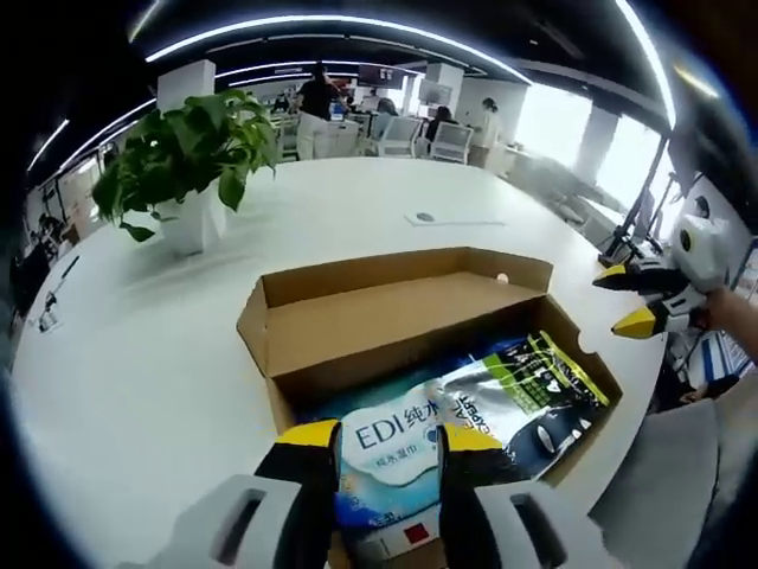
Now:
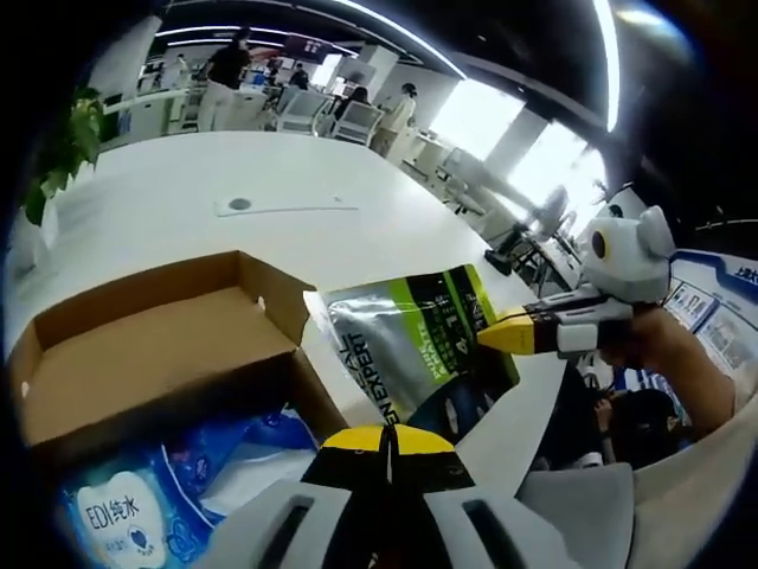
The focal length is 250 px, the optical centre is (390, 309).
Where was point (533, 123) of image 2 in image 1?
[605, 120]
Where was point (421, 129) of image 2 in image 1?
[507, 142]
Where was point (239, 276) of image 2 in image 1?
[469, 264]
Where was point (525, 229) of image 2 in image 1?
[624, 234]
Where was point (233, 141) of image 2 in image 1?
[376, 167]
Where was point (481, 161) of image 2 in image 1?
[569, 168]
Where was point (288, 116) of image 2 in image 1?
[387, 142]
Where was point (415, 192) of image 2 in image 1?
[534, 207]
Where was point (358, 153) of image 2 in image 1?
[478, 175]
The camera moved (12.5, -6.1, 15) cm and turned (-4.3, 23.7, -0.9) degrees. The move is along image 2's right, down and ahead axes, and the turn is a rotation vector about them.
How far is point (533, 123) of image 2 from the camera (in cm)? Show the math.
Match in image 1: (605, 120)
Lens distortion: too large to triangulate
Depth by eye: about 289.7 cm
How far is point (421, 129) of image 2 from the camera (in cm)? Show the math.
Match in image 1: (507, 142)
Lens distortion: too large to triangulate
Depth by eye: about 382.7 cm
